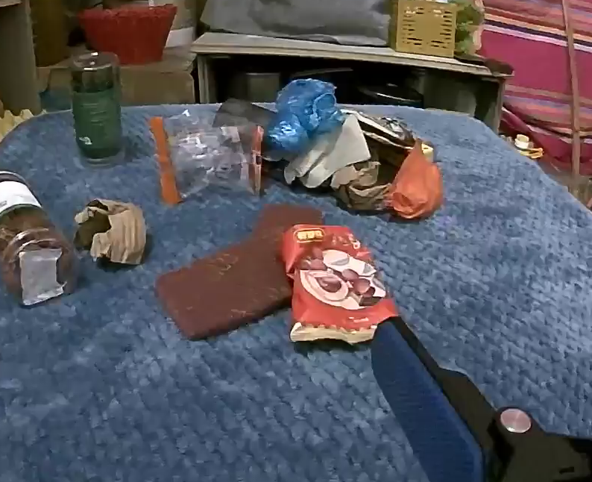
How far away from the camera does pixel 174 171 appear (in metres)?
0.417

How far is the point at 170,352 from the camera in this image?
0.885ft

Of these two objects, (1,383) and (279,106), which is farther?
(279,106)

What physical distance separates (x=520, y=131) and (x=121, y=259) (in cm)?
154.7

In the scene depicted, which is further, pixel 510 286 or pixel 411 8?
pixel 411 8

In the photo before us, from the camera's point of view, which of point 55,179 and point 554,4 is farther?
point 554,4

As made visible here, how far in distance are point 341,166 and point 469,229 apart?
0.141 metres

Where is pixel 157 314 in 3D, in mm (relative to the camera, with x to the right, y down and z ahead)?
(-91, 50, 297)

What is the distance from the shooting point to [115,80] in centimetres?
44.2

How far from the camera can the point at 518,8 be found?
1.286 meters

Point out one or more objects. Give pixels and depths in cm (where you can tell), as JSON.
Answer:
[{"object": "orange bag", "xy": [416, 186], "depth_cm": 43.7}, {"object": "blue plastic bag", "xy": [303, 113], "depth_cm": 43.2}, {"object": "brown flat wrapper", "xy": [232, 280], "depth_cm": 31.5}, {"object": "red snack wrapper", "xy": [338, 291], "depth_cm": 30.6}, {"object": "clear zip bag", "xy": [206, 161]}, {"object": "crumpled brown paper ball", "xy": [115, 232], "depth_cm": 32.7}]

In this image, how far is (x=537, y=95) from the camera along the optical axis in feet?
4.678

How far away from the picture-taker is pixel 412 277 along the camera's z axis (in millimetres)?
357

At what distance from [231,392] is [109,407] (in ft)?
0.224

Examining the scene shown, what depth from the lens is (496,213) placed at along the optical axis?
1.498 ft

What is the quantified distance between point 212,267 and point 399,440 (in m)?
0.175

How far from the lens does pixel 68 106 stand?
85.8cm

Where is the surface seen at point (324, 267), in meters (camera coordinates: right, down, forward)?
(0.020, 0.018, 0.322)
